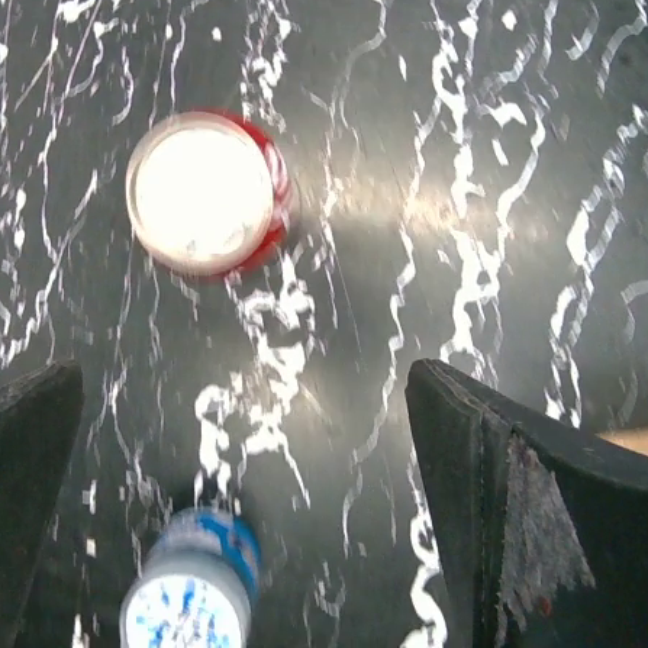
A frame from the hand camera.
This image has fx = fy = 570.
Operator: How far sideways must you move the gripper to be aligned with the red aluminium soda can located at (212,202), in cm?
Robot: I'd say 1.4 centimetres to the left.
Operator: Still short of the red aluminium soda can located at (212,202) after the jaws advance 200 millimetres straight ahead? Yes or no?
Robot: no
